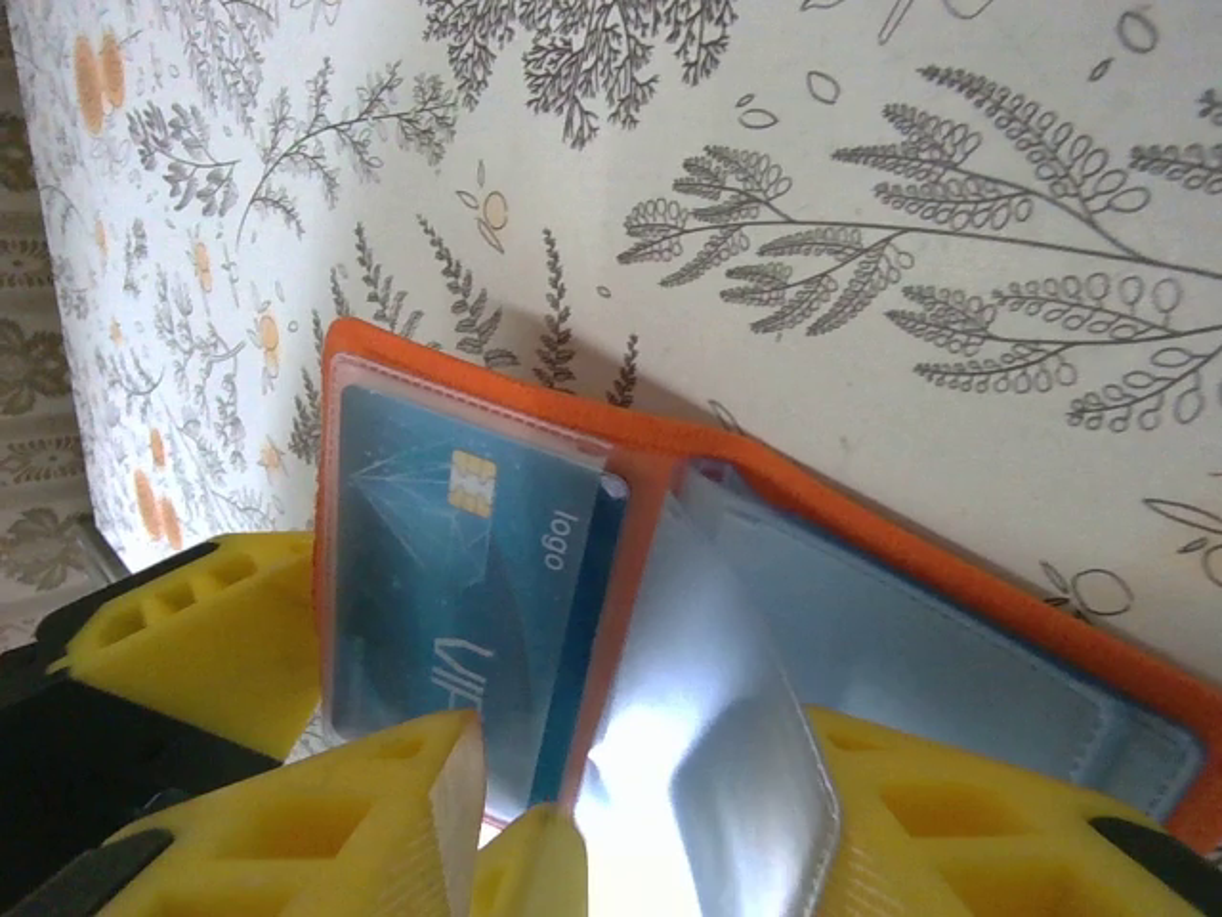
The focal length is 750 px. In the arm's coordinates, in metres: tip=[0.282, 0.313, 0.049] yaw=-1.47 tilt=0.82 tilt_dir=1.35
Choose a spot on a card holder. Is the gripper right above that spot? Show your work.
Card holder: pixel (902, 635)
Spot straight below the gripper: (739, 675)
Offset right in the picture: about 0.022 m
Offset up in the picture: about 0.012 m
Picture right, in the arm's axes = (cos(yaw), sin(yaw)) = (cos(-1.47), sin(-1.47)) = (0.101, -0.995)
Picture up, in the arm's axes = (-sin(yaw), cos(yaw)) = (0.995, 0.101)
Move = offset right * picture right + offset up * picture up = 0.022 * (0.101, -0.995) + 0.012 * (0.995, 0.101) = (0.014, -0.021) m
Goal = tip + move = (0.282, 0.313) + (0.014, -0.021) = (0.296, 0.292) m
Distance to move = sqrt(0.014^2 + (-0.021)^2) = 0.025 m
Lined up (within 0.02 m)? 0.025 >= 0.02, so no
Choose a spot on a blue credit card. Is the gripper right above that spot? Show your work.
Blue credit card: pixel (461, 516)
Spot straight below the gripper: (739, 675)
Offset right in the picture: about -0.047 m
Offset up in the picture: about 0.019 m
Picture right, in the arm's axes = (cos(yaw), sin(yaw)) = (cos(-1.47), sin(-1.47)) = (0.101, -0.995)
Picture up, in the arm's axes = (-sin(yaw), cos(yaw)) = (0.995, 0.101)
Move = offset right * picture right + offset up * picture up = -0.047 * (0.101, -0.995) + 0.019 * (0.995, 0.101) = (0.014, 0.049) m
Goal = tip + move = (0.282, 0.313) + (0.014, 0.049) = (0.296, 0.362) m
Distance to move = sqrt(0.014^2 + 0.049^2) = 0.051 m
Lined up (within 0.02 m)? 0.051 >= 0.02, so no
